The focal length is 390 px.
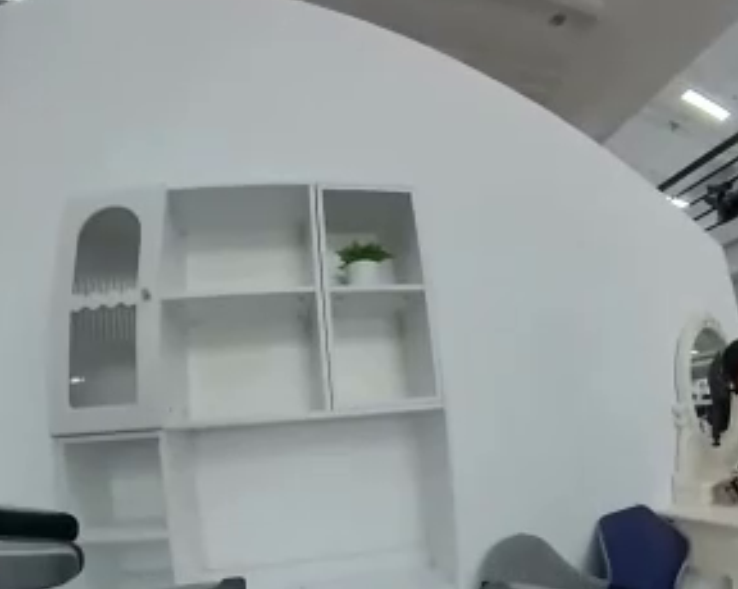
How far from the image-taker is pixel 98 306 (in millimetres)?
865

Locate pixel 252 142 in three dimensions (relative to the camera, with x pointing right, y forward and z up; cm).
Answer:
(-41.2, 139.8, 56.4)

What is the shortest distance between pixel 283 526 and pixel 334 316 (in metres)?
0.662

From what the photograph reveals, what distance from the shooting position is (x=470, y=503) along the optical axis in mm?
1110

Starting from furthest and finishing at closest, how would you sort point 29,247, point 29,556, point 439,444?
point 29,247 → point 439,444 → point 29,556

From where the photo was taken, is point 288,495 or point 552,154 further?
point 552,154

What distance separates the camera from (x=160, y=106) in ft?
4.563

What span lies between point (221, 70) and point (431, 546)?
192.7 cm

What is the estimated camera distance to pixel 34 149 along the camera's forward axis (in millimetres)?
1244

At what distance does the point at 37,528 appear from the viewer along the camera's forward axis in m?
0.200

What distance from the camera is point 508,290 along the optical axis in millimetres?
1408

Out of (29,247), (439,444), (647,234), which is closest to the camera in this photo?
(439,444)

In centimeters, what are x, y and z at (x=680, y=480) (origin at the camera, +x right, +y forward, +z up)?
(137.5, 129.0, -71.6)

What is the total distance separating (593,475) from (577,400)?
0.964 ft

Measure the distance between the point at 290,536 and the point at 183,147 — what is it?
137.2 centimetres

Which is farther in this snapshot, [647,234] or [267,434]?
[647,234]

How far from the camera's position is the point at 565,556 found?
1.106 m

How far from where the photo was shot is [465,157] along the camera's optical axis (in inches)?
62.44

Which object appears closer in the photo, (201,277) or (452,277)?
(201,277)

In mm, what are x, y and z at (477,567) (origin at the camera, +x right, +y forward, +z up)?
(374, 1036, -873)

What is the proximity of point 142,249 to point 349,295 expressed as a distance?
21.93 inches

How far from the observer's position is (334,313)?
3.893 ft

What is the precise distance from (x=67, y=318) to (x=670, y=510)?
7.245ft
